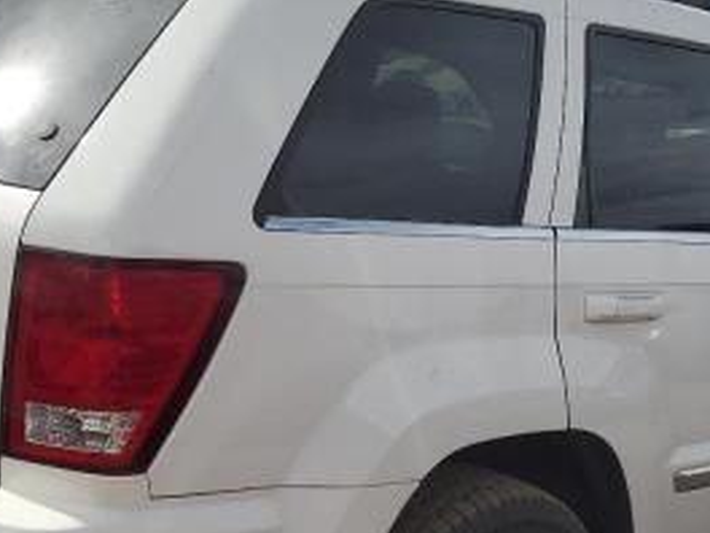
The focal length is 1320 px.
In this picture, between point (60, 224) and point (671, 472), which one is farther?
point (671, 472)

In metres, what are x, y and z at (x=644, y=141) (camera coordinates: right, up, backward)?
(0.69, 0.30, -3.14)

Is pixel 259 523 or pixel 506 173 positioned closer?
pixel 259 523

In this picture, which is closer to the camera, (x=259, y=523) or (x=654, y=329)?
(x=259, y=523)

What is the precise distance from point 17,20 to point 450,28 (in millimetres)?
857

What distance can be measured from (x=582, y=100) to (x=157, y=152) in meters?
1.14

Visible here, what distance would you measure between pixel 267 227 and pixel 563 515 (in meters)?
1.00

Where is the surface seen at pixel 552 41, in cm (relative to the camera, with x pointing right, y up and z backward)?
(44, 50, -294)

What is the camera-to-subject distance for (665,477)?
3.09 metres

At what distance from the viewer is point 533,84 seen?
289 centimetres

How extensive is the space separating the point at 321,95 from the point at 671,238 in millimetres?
1046

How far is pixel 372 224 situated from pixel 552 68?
0.70 meters

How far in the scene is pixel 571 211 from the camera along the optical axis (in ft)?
9.44

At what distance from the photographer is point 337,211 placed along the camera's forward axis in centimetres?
244

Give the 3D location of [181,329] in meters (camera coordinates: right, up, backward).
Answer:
(-0.29, -0.11, -2.19)

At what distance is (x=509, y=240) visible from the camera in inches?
106

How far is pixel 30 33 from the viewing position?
255 cm

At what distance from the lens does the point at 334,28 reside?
251 cm

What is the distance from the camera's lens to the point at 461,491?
2648 mm

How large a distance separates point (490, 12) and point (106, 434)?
49.4 inches

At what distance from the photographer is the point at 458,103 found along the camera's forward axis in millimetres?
2743
